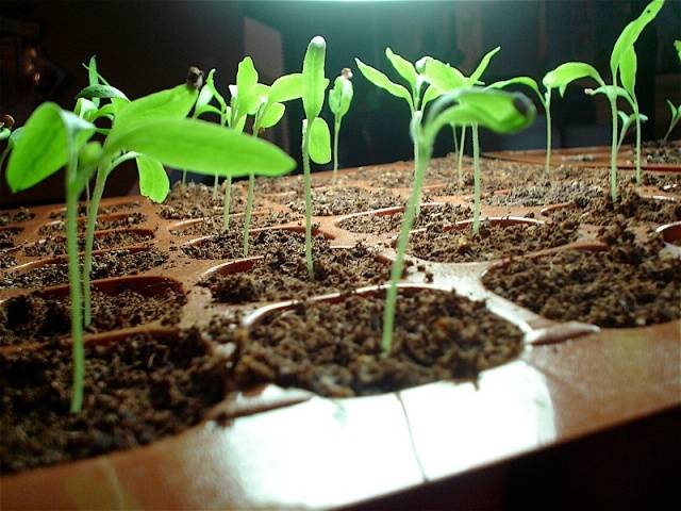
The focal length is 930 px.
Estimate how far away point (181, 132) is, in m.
0.143
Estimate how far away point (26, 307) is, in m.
0.199
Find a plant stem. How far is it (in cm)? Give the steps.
Pixel: (75, 283)
Endpoints: (70, 155), (79, 411)
Apparent size = √((79 - 70)² + (411 - 155)²) = 256 px
True size ≈ 4.2 cm
Distance = focal length · true size / apparent size = 930 · 4.2 / 256 = 15.3 cm
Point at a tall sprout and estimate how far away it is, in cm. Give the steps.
Pixel: (426, 135)
Endpoints: (381, 348), (485, 91)
Apparent size = √((485 - 381)² + (348 - 91)²) = 277 px
True size ≈ 4.4 cm
Distance = focal length · true size / apparent size = 930 · 4.4 / 277 = 14.8 cm
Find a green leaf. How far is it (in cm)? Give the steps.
Pixel: (201, 147)
Endpoints: (112, 132), (295, 162)
Apparent size = √((295 - 112)² + (162 - 132)²) = 185 px
True size ≈ 2.8 cm
Distance = focal length · true size / apparent size = 930 · 2.8 / 185 = 14.1 cm
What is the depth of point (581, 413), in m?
0.134
